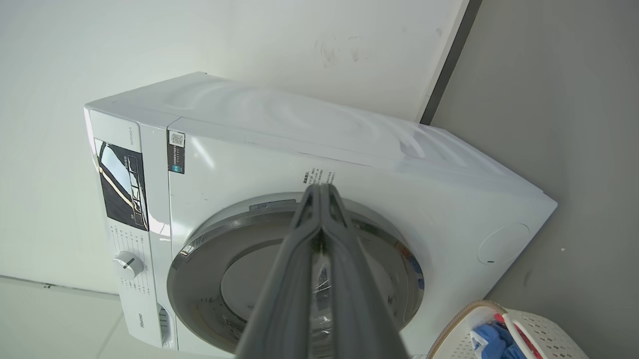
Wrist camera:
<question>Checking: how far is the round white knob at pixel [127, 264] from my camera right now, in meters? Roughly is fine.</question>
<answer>0.45 meters</answer>
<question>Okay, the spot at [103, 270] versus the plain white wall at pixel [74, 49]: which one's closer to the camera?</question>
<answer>the plain white wall at pixel [74, 49]</answer>
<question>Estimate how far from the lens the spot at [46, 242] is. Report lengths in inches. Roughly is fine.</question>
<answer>43 inches</answer>
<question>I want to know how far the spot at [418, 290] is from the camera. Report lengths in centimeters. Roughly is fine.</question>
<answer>46 centimeters</answer>
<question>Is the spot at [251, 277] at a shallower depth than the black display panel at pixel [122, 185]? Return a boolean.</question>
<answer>false</answer>
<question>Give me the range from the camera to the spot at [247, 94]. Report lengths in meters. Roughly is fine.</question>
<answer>0.60 meters</answer>
